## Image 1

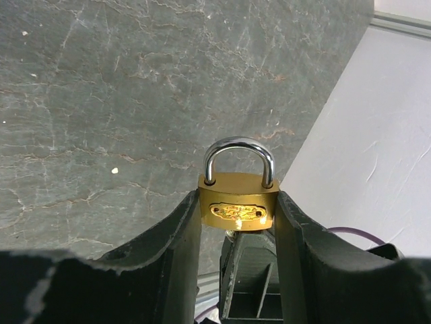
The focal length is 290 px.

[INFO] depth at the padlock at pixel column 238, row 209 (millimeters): 142
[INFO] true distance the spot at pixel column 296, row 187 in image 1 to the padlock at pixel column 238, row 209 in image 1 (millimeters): 602
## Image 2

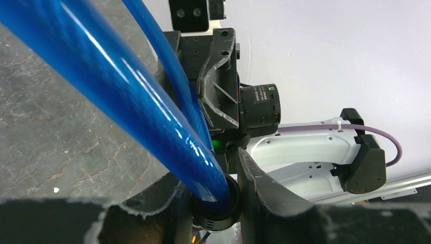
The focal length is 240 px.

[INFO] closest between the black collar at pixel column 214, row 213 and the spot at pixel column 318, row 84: black collar at pixel column 214, row 213
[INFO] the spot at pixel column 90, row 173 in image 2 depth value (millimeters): 359
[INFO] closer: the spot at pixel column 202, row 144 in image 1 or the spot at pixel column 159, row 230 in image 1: spot at pixel column 159, row 230 in image 1
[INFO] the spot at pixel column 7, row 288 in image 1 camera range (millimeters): 33
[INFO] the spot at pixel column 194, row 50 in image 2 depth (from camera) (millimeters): 243
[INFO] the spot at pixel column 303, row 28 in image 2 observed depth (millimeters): 674
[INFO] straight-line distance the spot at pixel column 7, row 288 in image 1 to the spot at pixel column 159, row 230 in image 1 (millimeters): 64
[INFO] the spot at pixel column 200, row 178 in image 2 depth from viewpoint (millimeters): 81
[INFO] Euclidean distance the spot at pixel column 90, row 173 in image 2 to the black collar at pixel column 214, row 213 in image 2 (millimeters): 320
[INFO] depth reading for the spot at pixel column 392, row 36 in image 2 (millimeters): 642
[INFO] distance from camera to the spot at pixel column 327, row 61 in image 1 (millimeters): 580
